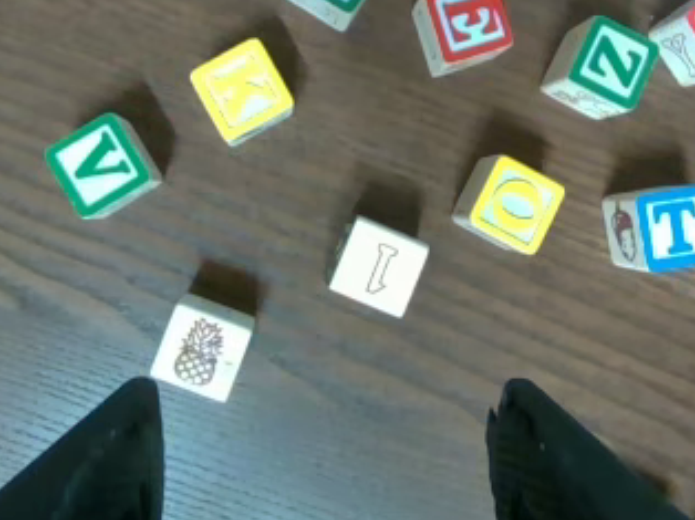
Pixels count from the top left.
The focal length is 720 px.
Q1. I'm about to grab the pale pineapple block at pixel x=211, y=330. How wide is it? No need to be exact.
A1. 1 inch

